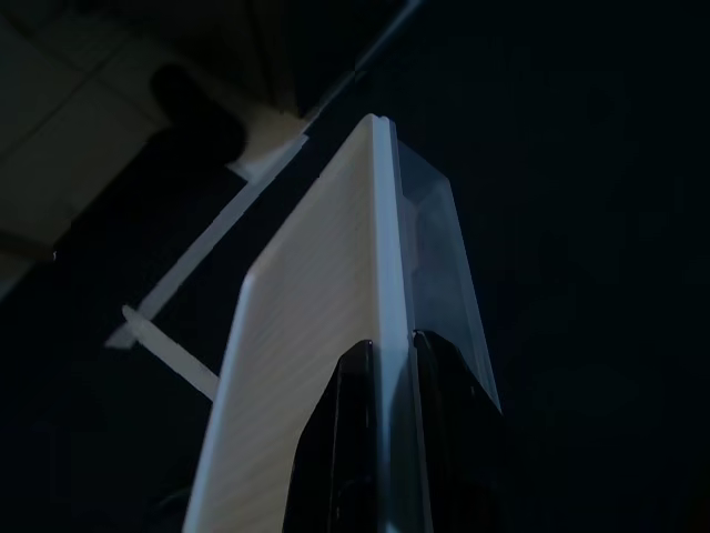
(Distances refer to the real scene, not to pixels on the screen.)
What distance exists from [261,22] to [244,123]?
244 mm

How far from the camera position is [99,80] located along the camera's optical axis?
0.836 metres

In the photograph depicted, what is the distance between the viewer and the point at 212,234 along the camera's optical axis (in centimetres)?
73.4

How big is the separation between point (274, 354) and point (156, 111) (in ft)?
2.433

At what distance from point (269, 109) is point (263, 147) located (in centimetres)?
7.4

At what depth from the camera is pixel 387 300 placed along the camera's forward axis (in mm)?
119

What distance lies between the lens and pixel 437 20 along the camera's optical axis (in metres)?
0.853

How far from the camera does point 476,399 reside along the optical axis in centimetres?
8.0

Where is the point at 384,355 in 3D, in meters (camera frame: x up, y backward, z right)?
(-0.022, -0.104, 0.007)

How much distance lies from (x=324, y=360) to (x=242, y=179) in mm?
645

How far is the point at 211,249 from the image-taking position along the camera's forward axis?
2.381ft

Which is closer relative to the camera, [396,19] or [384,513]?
[384,513]

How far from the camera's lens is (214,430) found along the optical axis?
0.824 ft

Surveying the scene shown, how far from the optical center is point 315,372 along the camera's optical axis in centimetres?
17.4

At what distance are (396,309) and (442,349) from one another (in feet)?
0.076

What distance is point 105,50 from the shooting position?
85.3cm

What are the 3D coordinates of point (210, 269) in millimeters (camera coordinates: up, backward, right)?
(-14, -716, -229)

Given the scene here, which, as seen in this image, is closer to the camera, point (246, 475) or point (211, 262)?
point (246, 475)

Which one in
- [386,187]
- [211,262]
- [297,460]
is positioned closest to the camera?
[297,460]

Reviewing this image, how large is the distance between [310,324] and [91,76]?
881 millimetres

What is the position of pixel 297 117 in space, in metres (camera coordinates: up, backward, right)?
(0.240, -0.754, -0.094)

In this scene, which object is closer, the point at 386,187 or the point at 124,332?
the point at 386,187

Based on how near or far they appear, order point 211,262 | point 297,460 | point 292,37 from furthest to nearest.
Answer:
point 211,262, point 292,37, point 297,460
